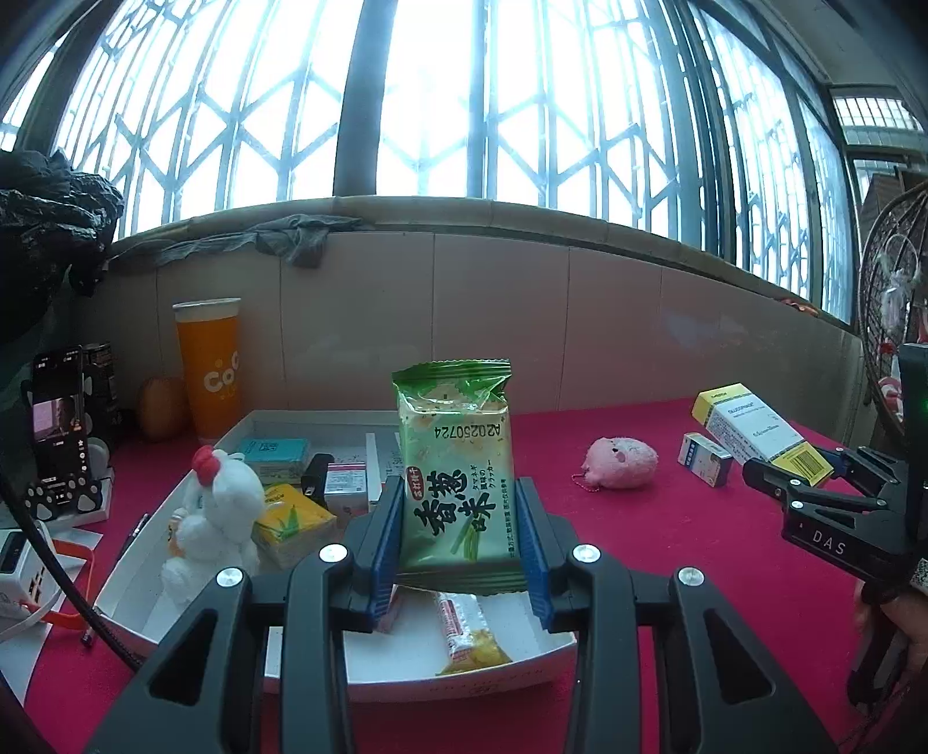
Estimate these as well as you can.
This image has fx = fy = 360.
Test: the green snack packet at (456, 441) width greater than 20 mm?
Yes.
checking depth order, the white tray at (394, 666) or the pink plush toy at (616, 461) nearer the camera?
white tray
